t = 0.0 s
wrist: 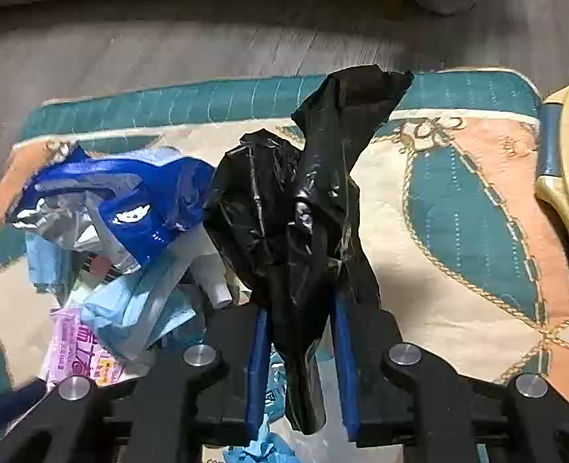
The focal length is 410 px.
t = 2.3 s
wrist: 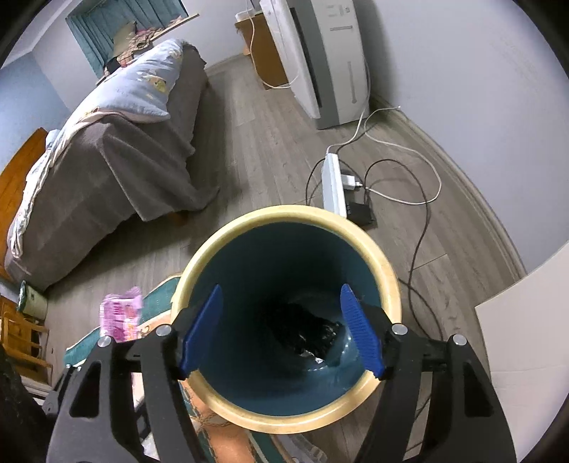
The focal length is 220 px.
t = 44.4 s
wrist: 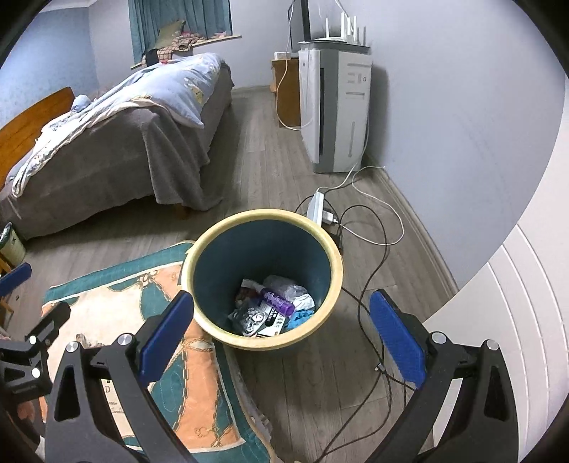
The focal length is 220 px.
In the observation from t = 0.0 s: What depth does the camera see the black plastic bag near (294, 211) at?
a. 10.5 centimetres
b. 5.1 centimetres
a. 10.5 centimetres
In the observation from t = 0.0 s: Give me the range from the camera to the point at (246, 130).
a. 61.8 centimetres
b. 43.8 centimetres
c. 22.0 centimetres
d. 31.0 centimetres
d. 31.0 centimetres
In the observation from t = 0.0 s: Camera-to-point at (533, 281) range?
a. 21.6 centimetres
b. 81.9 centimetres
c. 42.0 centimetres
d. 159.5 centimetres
a. 21.6 centimetres
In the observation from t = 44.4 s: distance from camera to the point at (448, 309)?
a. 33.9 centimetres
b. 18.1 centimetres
a. 33.9 centimetres
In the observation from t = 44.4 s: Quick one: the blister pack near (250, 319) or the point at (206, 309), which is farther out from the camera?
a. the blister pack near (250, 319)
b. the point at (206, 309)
a. the blister pack near (250, 319)
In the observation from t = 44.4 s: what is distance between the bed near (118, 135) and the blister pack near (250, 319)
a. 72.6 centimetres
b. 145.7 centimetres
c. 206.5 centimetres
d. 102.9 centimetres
a. 72.6 centimetres
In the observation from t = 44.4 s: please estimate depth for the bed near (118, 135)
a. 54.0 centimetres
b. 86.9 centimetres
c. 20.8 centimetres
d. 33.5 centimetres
a. 54.0 centimetres
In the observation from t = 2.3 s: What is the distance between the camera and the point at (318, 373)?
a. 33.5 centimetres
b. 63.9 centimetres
a. 33.5 centimetres
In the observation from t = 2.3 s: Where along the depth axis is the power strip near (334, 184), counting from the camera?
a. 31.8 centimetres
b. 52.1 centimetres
b. 52.1 centimetres
